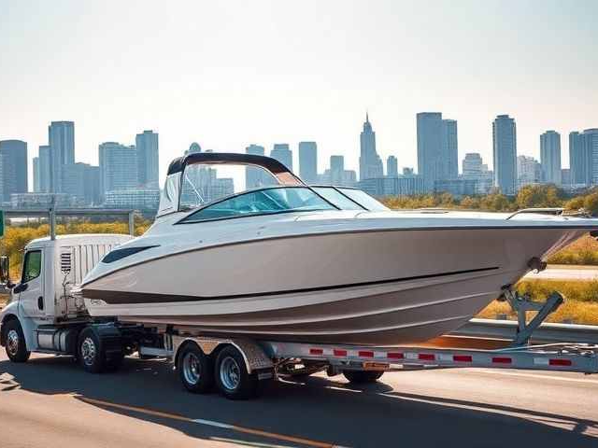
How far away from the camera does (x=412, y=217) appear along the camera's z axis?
9.80 metres

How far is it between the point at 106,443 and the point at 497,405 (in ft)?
15.7

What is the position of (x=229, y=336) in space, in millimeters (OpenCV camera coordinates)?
(-998, 1614, 12129)

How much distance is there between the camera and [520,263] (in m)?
9.56

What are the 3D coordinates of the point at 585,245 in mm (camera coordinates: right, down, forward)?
(17757, 1362, 52213)

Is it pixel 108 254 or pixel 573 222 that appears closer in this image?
pixel 573 222

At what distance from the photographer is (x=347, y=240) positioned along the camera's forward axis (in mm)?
10166

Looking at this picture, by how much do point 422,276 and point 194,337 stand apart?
3.99 meters

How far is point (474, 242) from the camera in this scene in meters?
9.49

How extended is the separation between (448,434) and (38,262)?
9.49 m

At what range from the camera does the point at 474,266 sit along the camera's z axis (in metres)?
9.65

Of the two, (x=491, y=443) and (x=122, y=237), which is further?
(x=122, y=237)

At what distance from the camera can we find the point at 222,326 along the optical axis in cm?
1188

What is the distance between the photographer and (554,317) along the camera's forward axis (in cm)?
2043

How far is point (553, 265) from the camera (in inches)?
1785

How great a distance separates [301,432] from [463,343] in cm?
275

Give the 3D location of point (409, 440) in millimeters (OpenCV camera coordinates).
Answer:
(1159, 2263, 8831)

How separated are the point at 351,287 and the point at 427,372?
3.76m

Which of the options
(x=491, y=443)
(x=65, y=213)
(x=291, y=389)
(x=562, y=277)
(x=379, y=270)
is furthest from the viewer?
(x=562, y=277)

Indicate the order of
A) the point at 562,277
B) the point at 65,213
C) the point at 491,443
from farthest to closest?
1. the point at 562,277
2. the point at 65,213
3. the point at 491,443

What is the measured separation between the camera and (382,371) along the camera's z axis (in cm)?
1204

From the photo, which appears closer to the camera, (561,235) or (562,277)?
(561,235)

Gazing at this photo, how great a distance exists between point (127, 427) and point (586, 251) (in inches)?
1720
